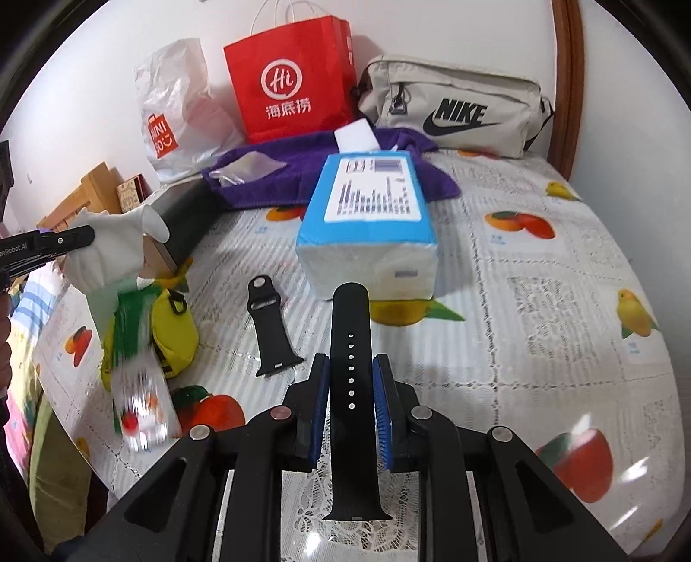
Query: Does the black watch strap at pixel <350, 346> sit beyond the 20 cm mark from the camera?
Result: No.
Query: From where the camera stands, is the surface at <198, 110> or the surface at <524, 304> closer?
Result: The surface at <524, 304>.
Query: Find out if the surface at <556, 320> is farther than 30 cm from the camera
Result: No.
Query: Checking: how far is the surface at <495, 416> from my camera right now?
Result: Approximately 12.5 cm.
Query: Tell me how far into the scene the surface at <419, 257> sits, measured from the camera.
Result: Approximately 15.9 cm.
